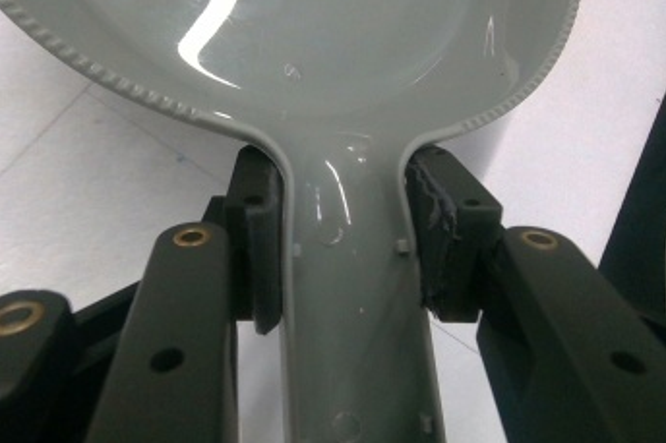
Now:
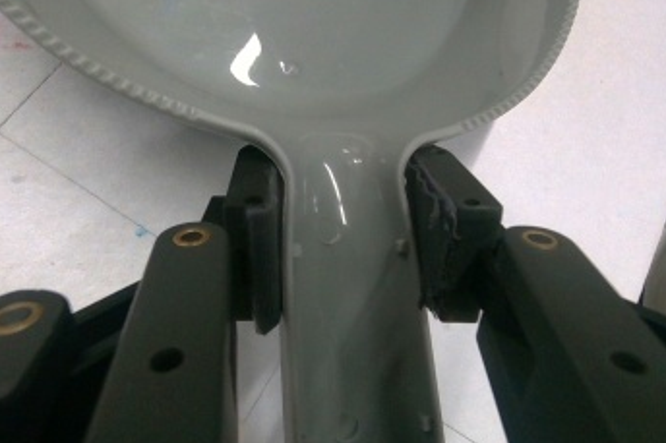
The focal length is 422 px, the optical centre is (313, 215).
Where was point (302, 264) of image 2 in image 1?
moved
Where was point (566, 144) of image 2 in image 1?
[532, 99]
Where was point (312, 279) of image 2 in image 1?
moved
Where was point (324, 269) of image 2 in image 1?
moved
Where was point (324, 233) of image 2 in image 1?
moved
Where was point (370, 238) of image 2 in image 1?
moved
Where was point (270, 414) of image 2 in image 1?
hidden
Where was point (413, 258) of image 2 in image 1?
on the gripper
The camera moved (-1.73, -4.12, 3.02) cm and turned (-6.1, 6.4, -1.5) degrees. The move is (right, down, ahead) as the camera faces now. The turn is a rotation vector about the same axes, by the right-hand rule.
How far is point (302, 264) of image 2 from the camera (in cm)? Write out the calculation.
Same point in image 1: it moved, so can't triangulate
Depth ≈ 8.9 cm
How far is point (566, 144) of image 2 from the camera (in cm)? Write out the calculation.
Same point in image 1: (532, 99)
Lens distortion: small
With the camera's turn undone = (532, 99) rotated by (6.1, -6.4, 1.5) degrees = (485, 61)
Disparity in y = 61 − 144 = -83 px
Pixels from centre = 61 − 215 = -154 px
Depth = (focal length × move down − pixels from centre × move ahead) / disparity = (422 × (-4.12) − (-154) × 3.02) / (-83) = (-1738.64 − (-465.08)) / (-83) = -1273.56 / (-83) = 15.3 cm
